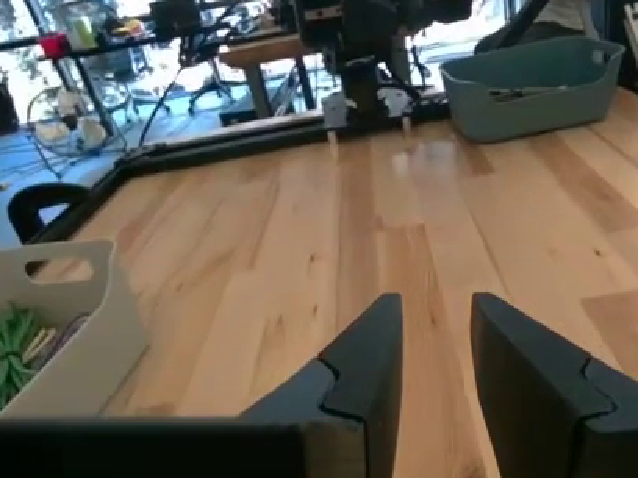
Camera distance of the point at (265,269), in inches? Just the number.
18.1
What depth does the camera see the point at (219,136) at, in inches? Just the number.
32.3
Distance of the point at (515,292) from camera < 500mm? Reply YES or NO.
YES
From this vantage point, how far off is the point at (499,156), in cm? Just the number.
54.6
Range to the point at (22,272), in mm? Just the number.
417
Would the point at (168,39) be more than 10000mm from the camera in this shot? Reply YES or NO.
NO
